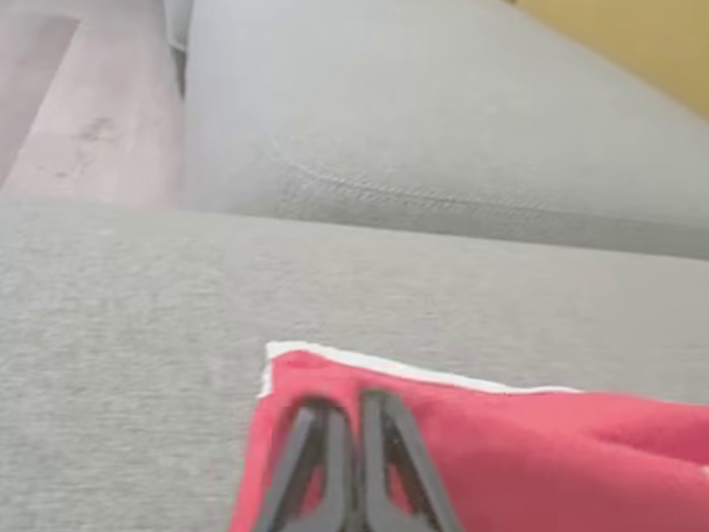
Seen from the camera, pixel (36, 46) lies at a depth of 1.898 m.
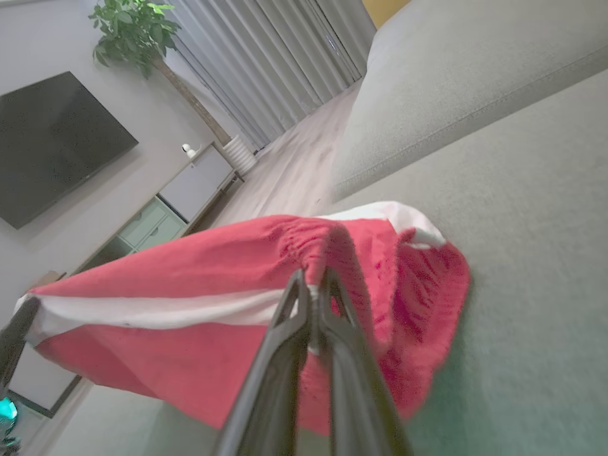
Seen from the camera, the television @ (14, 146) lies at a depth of 2.004 m.
